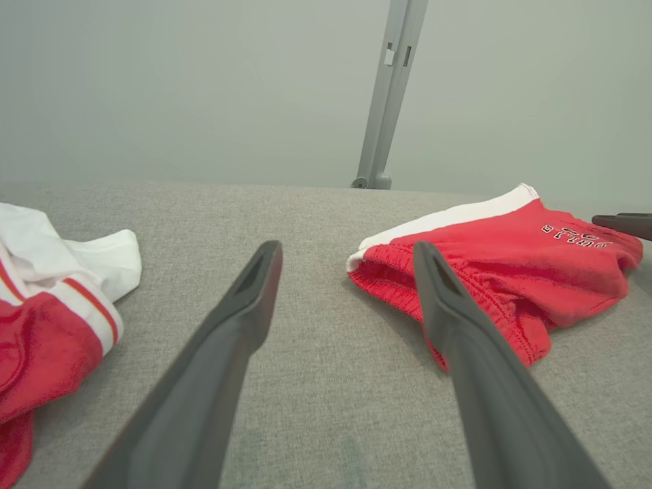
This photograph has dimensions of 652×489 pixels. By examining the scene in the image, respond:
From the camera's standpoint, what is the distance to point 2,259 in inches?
6.98

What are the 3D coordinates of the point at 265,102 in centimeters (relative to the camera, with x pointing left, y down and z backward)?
(10.8, -25.7, -59.7)

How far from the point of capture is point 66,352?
5.54 inches

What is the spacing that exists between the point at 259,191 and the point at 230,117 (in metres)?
0.311

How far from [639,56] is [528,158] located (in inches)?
12.14

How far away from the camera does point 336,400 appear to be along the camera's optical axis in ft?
0.576

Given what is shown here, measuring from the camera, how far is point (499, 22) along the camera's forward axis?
1.933 feet

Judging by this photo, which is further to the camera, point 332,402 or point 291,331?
point 291,331

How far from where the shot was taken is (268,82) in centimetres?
57.7

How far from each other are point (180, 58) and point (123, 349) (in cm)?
51.6

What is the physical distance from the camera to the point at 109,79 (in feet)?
1.737

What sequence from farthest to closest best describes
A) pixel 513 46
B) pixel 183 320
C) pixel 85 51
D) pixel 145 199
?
pixel 513 46
pixel 85 51
pixel 145 199
pixel 183 320

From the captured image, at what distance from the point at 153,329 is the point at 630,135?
1.109 meters

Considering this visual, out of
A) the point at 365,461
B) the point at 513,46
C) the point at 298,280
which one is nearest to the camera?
the point at 365,461

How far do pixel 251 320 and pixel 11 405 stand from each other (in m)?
0.118

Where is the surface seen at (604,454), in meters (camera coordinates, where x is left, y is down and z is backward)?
(-0.149, 0.112, -0.168)

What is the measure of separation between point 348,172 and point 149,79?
1.307ft

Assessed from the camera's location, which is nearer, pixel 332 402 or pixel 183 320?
pixel 332 402

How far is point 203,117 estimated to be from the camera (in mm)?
592

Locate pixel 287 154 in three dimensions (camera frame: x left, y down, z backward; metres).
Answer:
(0.076, -0.180, -0.662)

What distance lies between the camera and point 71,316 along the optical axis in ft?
0.475

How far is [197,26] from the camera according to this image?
510 millimetres

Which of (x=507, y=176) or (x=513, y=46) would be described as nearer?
(x=513, y=46)
